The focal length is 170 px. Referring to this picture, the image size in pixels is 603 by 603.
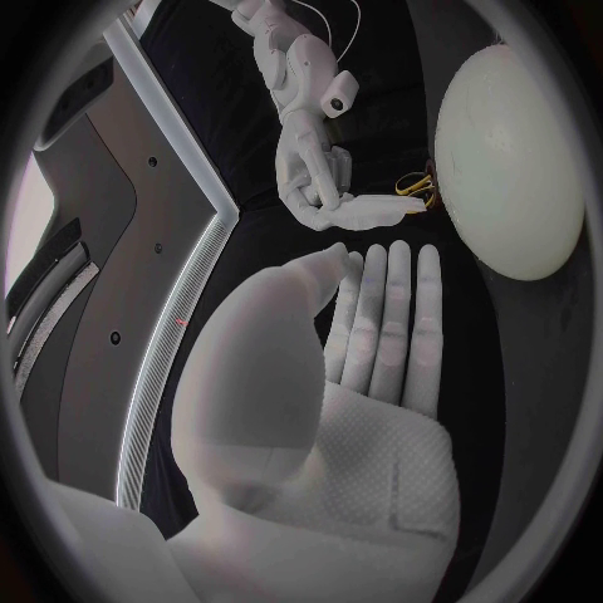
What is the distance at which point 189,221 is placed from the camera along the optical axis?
1.12 m

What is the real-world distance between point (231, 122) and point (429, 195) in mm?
1298

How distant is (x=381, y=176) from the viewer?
888mm

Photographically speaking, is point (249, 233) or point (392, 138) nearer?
point (392, 138)

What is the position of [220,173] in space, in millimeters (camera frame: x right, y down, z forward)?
(-736, -917, 1251)

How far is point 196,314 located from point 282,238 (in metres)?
0.79

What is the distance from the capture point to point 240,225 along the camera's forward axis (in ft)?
4.63

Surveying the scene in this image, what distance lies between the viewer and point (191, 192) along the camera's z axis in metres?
1.10

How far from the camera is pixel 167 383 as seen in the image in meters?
0.98

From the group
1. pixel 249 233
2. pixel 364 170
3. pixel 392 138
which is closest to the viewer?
pixel 392 138

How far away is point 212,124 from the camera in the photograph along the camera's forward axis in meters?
0.92

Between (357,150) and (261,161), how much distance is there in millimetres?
697

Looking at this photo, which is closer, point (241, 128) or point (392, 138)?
point (392, 138)

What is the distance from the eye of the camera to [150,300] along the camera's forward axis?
92.6cm

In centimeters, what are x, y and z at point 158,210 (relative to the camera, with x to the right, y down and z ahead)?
(-105.4, -54.1, 91.3)

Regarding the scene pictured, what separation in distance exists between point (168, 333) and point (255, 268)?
2.543 ft

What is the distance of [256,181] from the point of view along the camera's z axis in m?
1.25

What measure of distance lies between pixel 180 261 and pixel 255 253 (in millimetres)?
623

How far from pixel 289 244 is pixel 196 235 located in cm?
81.8

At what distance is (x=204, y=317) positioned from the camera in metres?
1.08

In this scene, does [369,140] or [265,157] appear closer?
[369,140]

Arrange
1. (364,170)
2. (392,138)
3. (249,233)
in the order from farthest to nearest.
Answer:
(249,233)
(364,170)
(392,138)

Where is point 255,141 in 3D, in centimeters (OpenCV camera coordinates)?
(-34.1, -92.5, 98.7)
